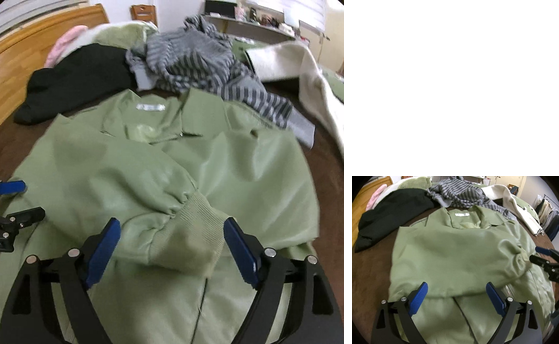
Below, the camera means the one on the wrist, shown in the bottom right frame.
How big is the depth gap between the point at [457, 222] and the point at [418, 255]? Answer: about 8.2 cm
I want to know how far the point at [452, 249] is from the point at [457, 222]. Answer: about 14.1 cm
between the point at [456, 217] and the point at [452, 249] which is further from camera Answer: the point at [456, 217]
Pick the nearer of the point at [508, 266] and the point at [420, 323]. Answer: the point at [420, 323]
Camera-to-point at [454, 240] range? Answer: about 16.2 cm
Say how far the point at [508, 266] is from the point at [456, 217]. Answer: about 24.3 cm
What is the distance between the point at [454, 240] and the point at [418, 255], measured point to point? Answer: about 8.9 cm
